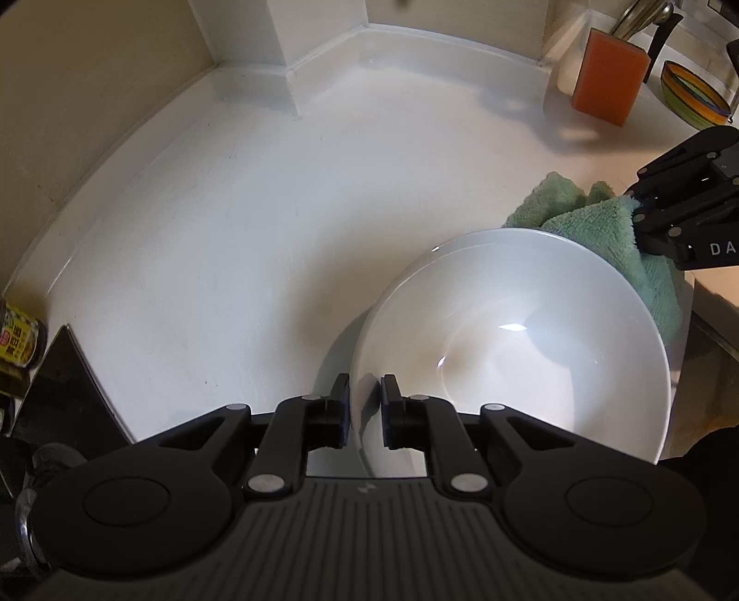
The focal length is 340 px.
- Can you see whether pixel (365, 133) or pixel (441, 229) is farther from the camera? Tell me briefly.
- That's pixel (365, 133).
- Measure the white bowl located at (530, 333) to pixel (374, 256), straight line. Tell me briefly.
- Around 12.8 cm, point to point.
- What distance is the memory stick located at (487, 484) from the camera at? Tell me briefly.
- I don't see any memory stick in this image.
